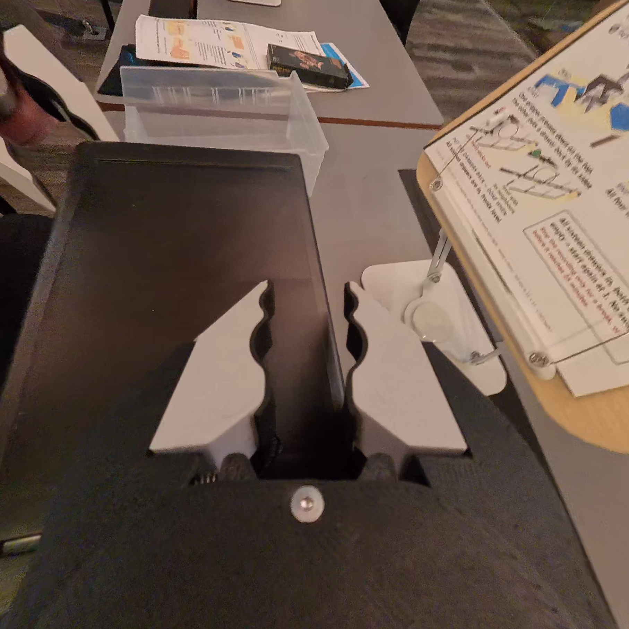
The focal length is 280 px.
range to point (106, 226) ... 17 cm
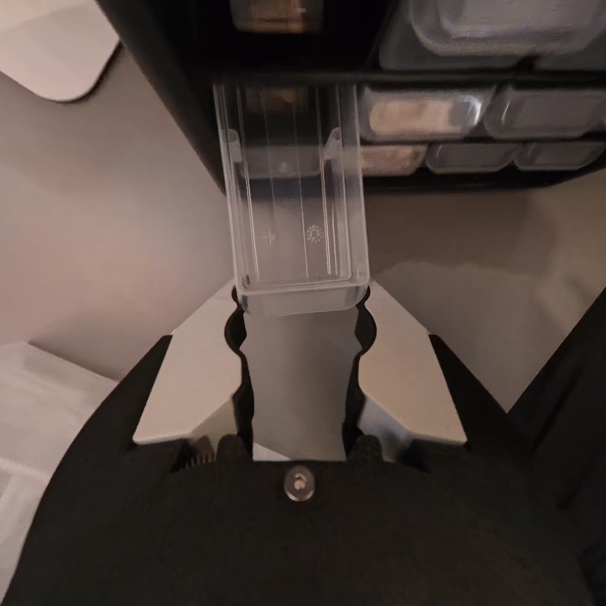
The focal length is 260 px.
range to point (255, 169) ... 12 cm
